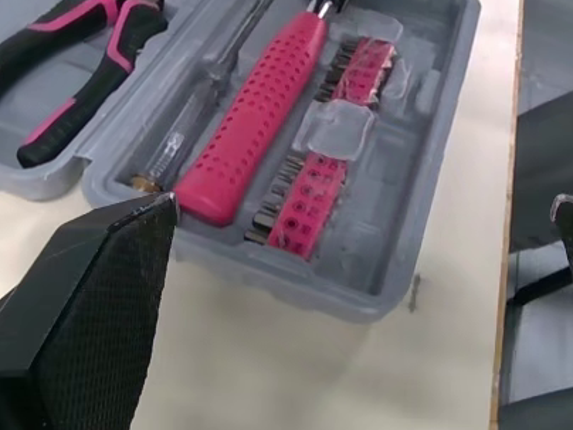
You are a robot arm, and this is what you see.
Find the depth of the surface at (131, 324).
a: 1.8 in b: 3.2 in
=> b: 3.2 in
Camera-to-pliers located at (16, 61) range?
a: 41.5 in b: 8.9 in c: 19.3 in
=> b: 8.9 in
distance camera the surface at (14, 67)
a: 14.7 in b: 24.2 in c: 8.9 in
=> c: 8.9 in
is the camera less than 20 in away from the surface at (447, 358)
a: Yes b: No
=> a: Yes
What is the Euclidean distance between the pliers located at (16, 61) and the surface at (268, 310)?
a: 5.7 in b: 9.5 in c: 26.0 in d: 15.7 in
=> a: 5.7 in
